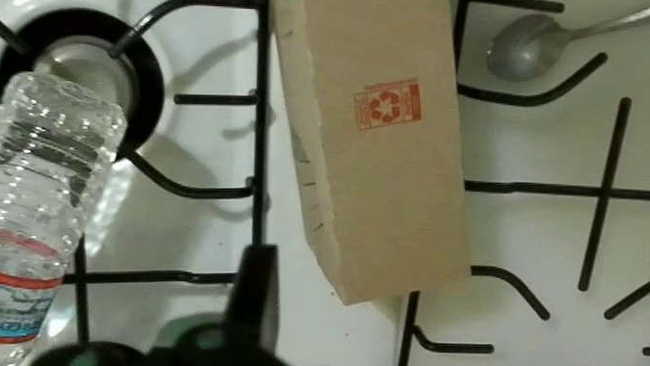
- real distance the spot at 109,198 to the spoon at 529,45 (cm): 28.2
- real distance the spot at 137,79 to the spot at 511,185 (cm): 25.8
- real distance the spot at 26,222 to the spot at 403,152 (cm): 19.7
